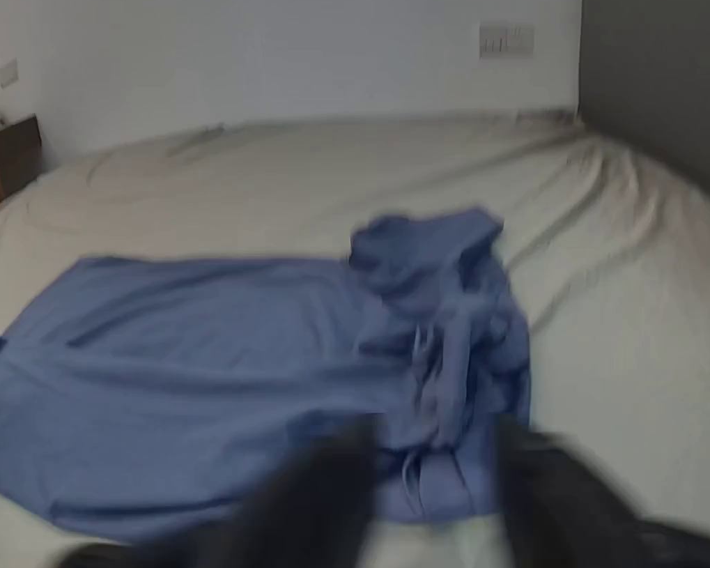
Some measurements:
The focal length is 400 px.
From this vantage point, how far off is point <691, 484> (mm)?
~168 mm.
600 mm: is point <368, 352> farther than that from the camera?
No.
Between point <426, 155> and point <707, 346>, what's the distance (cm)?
~64.9 cm.
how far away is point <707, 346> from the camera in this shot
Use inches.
~9.9 in.
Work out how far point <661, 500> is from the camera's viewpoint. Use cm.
~16.9 cm.
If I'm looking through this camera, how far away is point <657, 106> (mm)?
~600 mm.
